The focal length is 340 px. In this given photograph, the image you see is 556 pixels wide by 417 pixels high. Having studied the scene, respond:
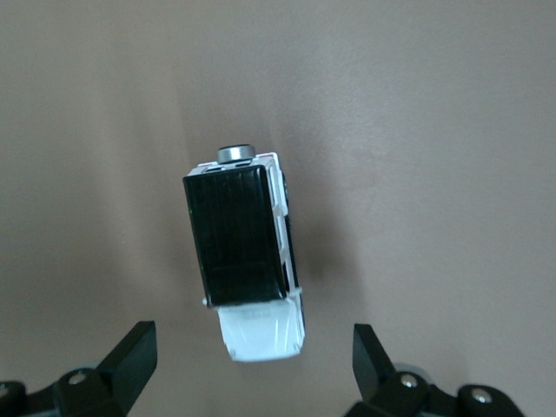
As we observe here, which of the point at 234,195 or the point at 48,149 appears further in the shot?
the point at 48,149

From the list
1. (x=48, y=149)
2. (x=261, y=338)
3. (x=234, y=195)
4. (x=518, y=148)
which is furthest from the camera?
(x=48, y=149)

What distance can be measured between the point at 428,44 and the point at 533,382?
0.226 metres

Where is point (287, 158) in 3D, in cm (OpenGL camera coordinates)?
(0.4, 3.2, -21.2)

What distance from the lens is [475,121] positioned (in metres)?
0.201

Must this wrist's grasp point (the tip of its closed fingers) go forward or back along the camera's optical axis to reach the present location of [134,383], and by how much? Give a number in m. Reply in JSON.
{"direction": "back", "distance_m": 0.037}

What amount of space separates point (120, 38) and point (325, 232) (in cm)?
17.8

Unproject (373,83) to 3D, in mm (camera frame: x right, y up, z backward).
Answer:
(57, 76, -202)

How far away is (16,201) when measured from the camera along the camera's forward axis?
9.01 inches

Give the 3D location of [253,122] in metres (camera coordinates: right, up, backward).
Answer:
(-0.017, 0.054, -0.210)

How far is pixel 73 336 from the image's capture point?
0.239 m

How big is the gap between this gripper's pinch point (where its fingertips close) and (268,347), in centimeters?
2.0

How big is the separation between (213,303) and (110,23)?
18.4 centimetres

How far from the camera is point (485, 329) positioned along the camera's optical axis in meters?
0.216

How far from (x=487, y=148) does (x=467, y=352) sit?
132 mm

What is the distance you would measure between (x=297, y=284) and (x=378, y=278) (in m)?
0.052

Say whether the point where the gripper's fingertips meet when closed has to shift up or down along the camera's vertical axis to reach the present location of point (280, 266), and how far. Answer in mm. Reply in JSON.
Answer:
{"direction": "up", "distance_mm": 34}

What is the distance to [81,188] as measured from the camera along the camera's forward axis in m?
0.224

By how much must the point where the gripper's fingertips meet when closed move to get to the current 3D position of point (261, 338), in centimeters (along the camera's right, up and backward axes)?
(0.1, -0.8, -1.4)

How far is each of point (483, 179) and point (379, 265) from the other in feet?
0.271

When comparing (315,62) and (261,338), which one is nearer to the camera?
(261,338)

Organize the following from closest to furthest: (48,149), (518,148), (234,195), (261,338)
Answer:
1. (234,195)
2. (261,338)
3. (518,148)
4. (48,149)

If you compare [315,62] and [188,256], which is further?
[188,256]

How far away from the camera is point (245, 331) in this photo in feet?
0.581

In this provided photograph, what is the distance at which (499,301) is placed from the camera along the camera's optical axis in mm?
213

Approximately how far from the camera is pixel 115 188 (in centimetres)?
22.3

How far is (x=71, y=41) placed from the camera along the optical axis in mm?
212
